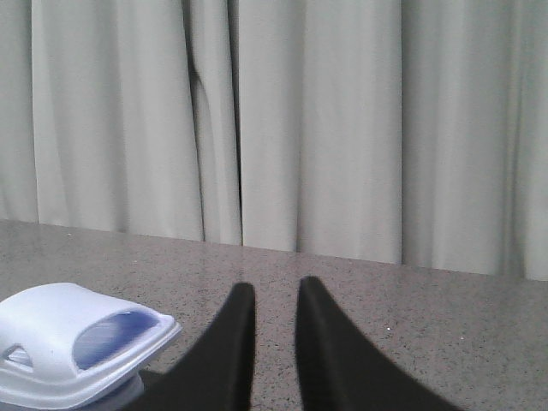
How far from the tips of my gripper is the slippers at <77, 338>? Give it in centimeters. 20.8 cm.
